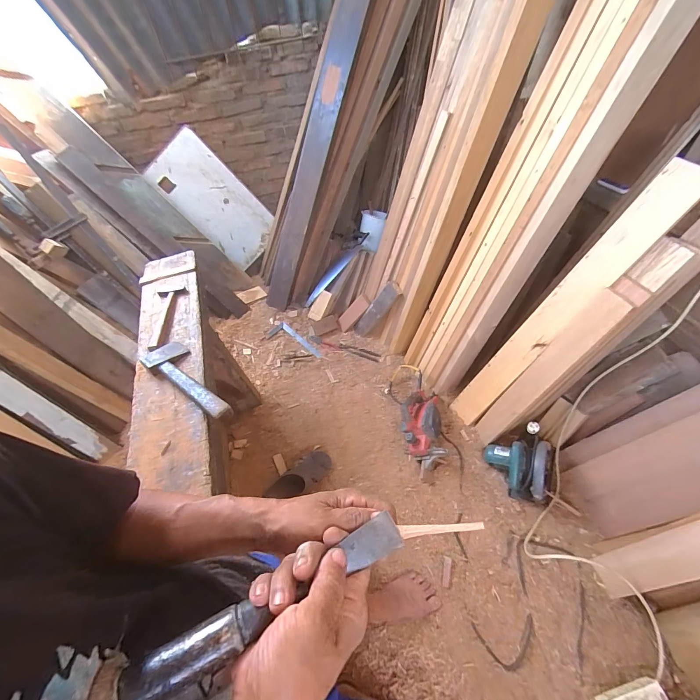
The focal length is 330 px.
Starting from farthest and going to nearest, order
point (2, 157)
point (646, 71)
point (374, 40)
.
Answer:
point (374, 40) > point (2, 157) > point (646, 71)

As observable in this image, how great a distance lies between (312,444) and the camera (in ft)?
4.456

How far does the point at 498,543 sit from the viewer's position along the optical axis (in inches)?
42.88

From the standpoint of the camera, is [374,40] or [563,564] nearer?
[563,564]

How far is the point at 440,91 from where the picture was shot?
3.655 ft

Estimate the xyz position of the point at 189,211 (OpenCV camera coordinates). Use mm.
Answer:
(-776, -670, 1611)

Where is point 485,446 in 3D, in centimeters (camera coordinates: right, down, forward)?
(52.7, 37.8, 129.5)

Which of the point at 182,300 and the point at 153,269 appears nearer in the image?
the point at 182,300

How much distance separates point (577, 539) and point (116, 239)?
6.395 ft

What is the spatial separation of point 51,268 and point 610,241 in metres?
1.807

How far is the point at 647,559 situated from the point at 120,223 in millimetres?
2031

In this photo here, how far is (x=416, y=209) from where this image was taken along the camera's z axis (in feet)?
4.283

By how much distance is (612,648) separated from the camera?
2.977ft

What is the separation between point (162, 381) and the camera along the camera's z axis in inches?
33.24

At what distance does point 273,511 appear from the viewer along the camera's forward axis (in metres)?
0.335

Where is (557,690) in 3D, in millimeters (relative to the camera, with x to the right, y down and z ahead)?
(545, 893, 871)

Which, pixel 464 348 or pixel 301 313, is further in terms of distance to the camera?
pixel 301 313

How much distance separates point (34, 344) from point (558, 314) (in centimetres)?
161.4

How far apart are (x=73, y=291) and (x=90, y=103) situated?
67.3 centimetres

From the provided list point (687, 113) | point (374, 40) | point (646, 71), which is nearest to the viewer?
point (646, 71)

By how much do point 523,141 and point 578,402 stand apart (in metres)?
0.899

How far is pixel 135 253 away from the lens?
1.330m

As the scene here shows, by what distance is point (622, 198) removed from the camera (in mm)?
1100
